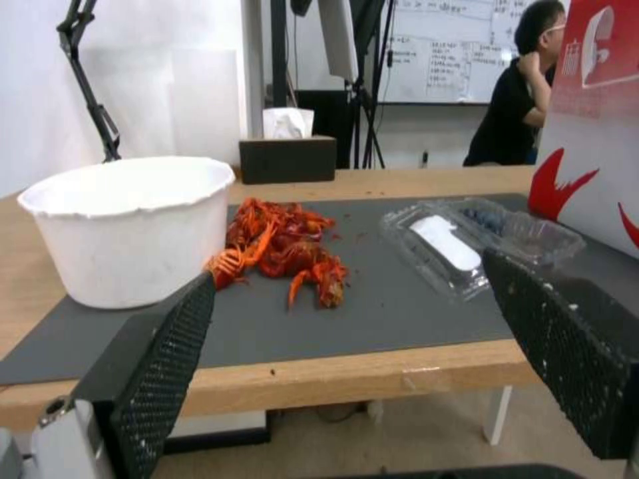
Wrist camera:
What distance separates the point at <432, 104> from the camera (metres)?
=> Roughly 2.807 m.
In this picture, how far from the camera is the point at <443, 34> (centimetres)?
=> Somewhere near 259.5 cm.
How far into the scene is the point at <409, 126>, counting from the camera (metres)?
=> It's roughly 3.064 m from the lens.
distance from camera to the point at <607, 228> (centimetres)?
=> Close to 48.4 cm.
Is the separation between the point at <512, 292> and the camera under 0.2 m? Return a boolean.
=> True
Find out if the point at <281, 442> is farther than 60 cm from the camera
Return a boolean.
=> True
